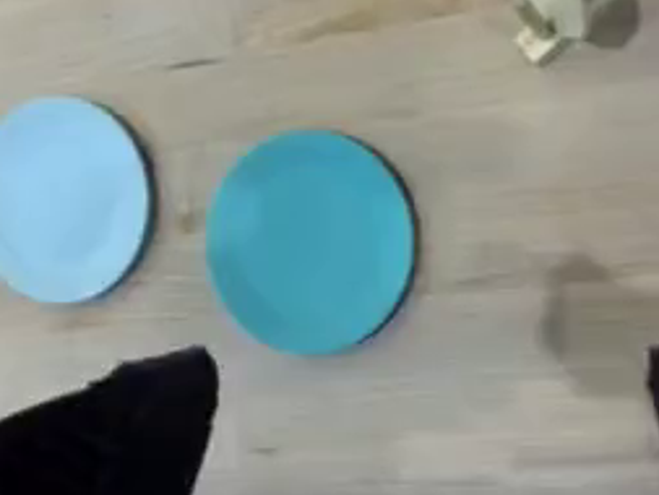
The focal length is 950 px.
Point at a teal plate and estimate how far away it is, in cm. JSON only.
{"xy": [313, 212], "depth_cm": 49.0}
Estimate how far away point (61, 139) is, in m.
0.53
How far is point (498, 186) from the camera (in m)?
0.47
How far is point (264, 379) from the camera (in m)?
0.51
